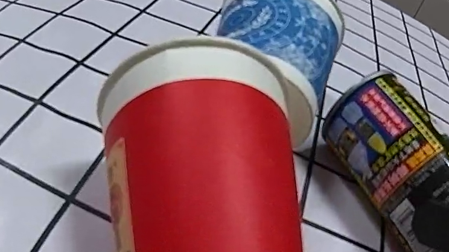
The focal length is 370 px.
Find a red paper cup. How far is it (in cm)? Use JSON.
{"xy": [191, 114], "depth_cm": 9.7}
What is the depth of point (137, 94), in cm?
10.4
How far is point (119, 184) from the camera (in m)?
0.100
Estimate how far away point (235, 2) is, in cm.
17.6
